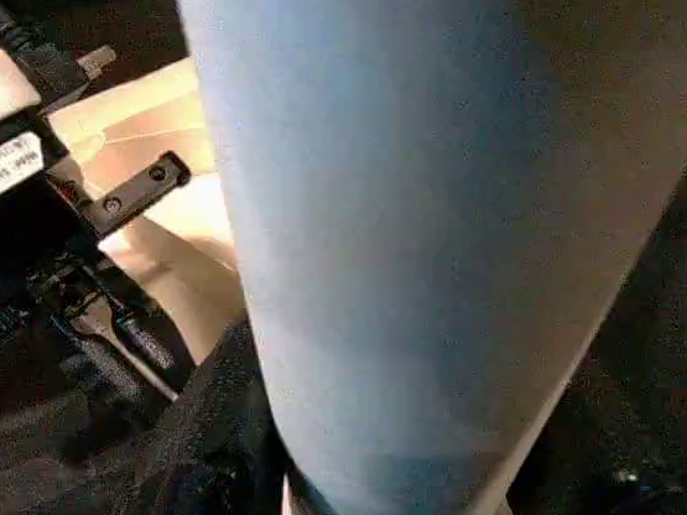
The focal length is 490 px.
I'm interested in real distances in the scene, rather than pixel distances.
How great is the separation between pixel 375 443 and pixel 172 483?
0.085ft

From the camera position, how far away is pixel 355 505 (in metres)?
0.075

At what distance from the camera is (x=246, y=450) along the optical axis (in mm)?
69

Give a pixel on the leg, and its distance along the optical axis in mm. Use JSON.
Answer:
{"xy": [452, 245], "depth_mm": 44}

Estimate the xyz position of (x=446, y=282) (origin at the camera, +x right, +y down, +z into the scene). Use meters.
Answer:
(0.010, 0.003, 0.047)

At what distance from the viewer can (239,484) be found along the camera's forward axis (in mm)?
65

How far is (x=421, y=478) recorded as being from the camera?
68 millimetres

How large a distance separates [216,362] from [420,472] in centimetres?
3.7

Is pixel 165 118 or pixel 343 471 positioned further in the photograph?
pixel 165 118

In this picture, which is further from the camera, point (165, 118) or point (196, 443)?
point (165, 118)

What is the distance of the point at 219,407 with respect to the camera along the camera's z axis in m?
0.073

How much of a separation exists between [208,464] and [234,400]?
0.012 metres

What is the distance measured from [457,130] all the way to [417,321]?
20 mm

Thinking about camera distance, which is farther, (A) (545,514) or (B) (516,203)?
(A) (545,514)

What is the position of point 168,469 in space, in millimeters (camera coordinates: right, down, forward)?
(-22, 27, 63)

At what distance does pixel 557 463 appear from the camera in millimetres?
75

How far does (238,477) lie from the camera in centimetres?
6.6

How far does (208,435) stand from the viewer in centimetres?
6.8
